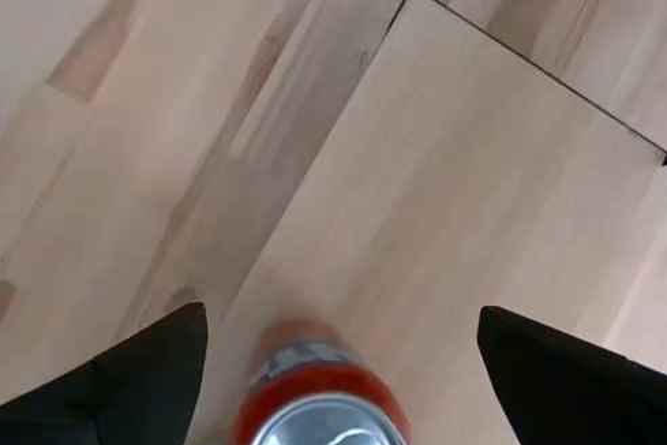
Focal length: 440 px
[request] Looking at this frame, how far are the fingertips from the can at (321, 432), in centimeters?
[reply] 5.0 centimeters.
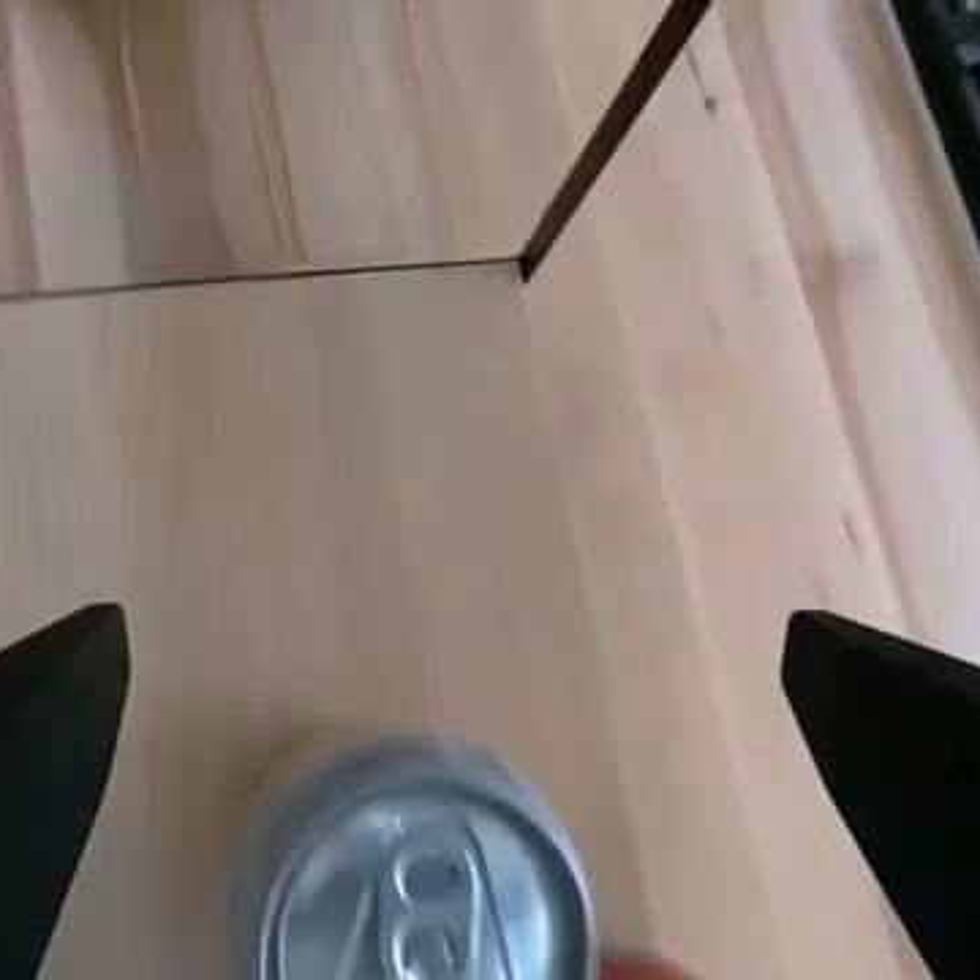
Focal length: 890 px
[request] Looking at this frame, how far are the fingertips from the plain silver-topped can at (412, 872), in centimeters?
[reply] 5.8 centimeters.
